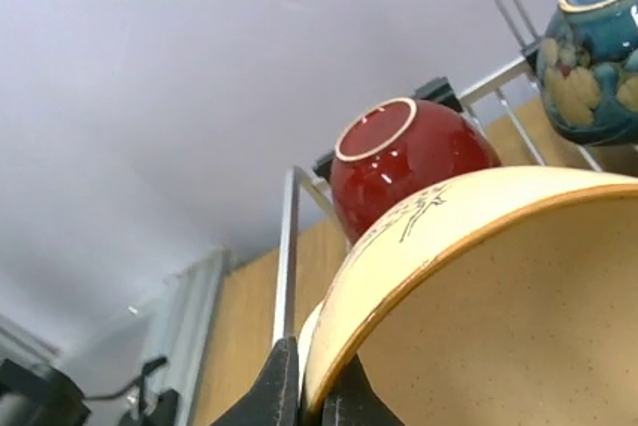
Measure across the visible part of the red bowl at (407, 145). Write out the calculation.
Physical size ≈ 9.7 cm
Opposite edges: (332, 191), (466, 119)
Size in the image = sqrt((466 - 332)^2 + (191 - 119)^2) = 152 px
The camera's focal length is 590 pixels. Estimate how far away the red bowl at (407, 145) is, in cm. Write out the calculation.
Depth = focal length * physical size / size in the image = 590 * 9.7 / 152 = 37.7 cm
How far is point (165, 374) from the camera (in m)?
0.549
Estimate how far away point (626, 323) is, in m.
0.155
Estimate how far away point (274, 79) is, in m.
0.533
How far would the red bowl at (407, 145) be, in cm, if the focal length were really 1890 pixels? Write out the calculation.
Depth = focal length * physical size / size in the image = 1890 * 9.7 / 152 = 120.6 cm
